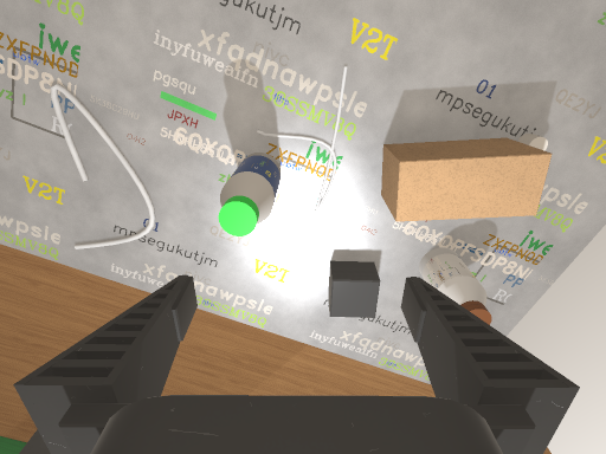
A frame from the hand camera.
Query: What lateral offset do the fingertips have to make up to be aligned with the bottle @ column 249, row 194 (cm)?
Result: Left 4 cm.
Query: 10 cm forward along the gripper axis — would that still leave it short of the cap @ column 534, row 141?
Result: Yes.
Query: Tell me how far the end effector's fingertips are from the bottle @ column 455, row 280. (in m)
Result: About 0.27 m.
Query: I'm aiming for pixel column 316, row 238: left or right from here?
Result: Right.
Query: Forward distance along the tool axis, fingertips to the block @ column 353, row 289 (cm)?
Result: About 21 cm.
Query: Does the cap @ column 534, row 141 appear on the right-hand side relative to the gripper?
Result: Yes.
